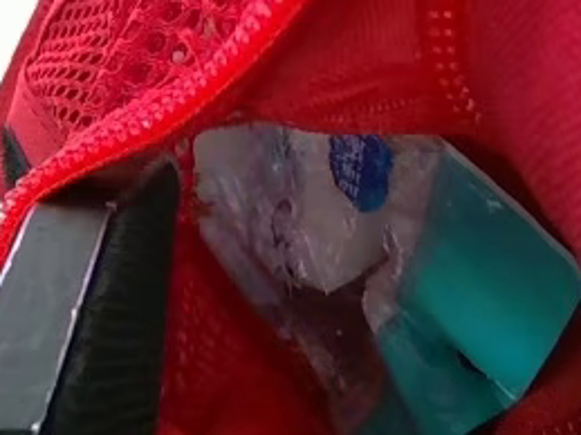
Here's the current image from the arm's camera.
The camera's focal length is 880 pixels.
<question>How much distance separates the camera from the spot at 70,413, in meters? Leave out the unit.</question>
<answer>0.06</answer>
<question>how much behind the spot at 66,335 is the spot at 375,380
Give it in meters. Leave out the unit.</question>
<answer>0.07</answer>
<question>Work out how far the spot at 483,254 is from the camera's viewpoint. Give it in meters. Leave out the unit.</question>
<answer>0.12</answer>
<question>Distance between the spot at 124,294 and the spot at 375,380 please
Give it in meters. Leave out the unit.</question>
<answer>0.07</answer>
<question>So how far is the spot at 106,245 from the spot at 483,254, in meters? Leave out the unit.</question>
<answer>0.06</answer>
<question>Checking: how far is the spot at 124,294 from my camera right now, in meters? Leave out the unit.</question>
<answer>0.07</answer>
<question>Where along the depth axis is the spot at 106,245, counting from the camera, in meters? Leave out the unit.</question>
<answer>0.07</answer>
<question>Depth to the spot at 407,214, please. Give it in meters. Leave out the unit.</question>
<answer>0.13</answer>
